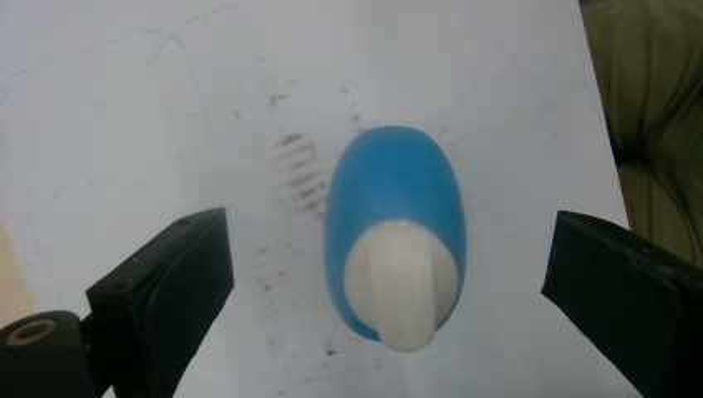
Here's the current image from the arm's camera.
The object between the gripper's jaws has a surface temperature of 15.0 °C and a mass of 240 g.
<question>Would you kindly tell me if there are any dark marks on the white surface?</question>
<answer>Yes, there are dark marks on the white surface.</answer>
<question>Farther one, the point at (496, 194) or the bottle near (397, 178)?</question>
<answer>the point at (496, 194)</answer>
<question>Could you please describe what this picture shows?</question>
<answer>A blue object with a white top is on a marked white surface, between the two dark jaws of a gripper.</answer>
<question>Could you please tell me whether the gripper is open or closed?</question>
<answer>It is open.</answer>
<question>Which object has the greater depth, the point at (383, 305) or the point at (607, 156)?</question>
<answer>the point at (607, 156)</answer>
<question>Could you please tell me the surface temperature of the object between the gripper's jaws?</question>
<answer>15.0 °C</answer>
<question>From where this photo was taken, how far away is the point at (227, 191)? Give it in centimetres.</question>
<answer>29.8 cm</answer>
